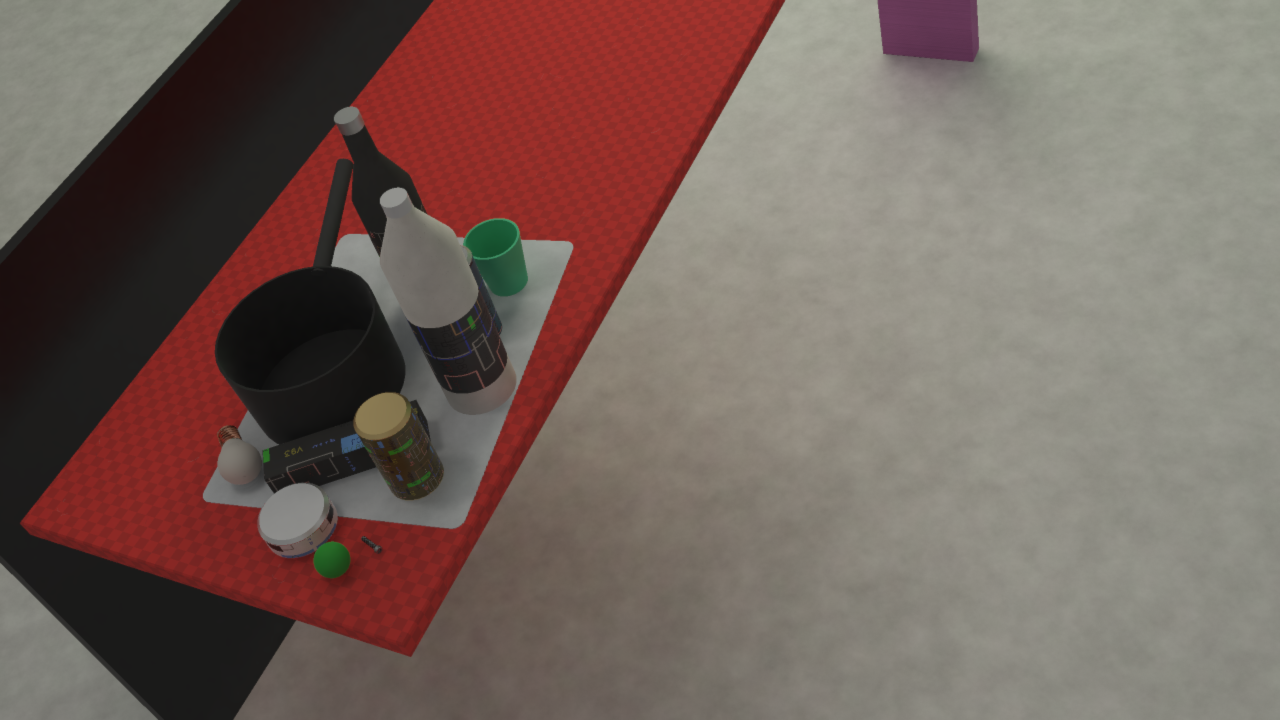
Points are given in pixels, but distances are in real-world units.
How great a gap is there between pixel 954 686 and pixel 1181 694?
0.316 m

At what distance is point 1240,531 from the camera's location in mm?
2158

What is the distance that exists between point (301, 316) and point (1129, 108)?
1.795 metres

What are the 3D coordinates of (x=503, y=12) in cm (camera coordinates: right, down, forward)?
(-21.5, -54.7, 222.5)

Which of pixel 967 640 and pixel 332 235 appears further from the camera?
pixel 967 640

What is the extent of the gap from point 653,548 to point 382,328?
0.843 meters

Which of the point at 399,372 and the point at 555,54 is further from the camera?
the point at 555,54

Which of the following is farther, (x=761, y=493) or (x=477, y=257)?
(x=761, y=493)

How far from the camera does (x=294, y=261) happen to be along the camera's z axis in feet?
6.351

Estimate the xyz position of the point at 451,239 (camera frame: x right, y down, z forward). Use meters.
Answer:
(-0.203, -0.130, 1.523)

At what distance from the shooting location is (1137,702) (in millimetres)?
2018

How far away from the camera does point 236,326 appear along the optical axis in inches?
67.91

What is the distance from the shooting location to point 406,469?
1.565 meters

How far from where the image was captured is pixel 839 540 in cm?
230.3

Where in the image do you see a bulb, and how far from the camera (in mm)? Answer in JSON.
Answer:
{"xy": [237, 457], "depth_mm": 1649}

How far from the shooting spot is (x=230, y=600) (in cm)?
226.8

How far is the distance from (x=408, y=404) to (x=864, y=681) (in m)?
0.940

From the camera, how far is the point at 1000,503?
2.283 metres
